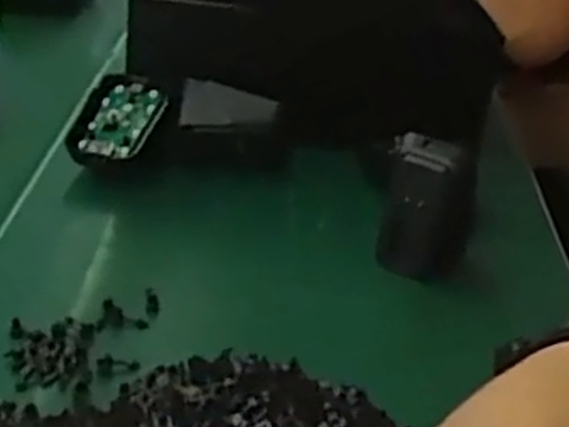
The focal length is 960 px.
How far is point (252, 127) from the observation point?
21.49 inches

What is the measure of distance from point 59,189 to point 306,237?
135 mm

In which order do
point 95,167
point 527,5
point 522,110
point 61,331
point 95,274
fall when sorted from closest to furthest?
1. point 61,331
2. point 95,274
3. point 95,167
4. point 527,5
5. point 522,110

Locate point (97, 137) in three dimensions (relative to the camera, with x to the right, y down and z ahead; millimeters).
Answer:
(-102, -41, 522)

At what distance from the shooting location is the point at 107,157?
0.518 metres

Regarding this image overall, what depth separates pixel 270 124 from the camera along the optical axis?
550 millimetres

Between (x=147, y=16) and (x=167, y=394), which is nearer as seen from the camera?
(x=167, y=394)

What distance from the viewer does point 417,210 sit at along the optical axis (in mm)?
471

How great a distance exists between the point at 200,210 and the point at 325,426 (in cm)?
18.8

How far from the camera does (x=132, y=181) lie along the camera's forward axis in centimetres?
51.8

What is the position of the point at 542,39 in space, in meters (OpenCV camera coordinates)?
(0.229, -0.154, 0.844)

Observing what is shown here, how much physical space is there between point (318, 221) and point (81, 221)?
0.423 ft

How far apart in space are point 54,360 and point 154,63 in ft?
0.933

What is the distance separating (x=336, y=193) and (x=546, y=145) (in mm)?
479

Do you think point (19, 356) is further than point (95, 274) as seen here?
No

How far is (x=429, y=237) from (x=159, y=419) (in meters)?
0.185

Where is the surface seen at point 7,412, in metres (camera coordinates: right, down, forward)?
(-0.102, 0.073, 0.355)

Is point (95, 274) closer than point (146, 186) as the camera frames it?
Yes

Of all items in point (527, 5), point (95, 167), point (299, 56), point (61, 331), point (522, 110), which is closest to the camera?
point (61, 331)

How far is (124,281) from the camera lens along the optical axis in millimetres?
472

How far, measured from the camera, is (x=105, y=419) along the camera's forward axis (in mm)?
359

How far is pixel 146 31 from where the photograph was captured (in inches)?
22.93

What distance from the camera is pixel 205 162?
1.753ft
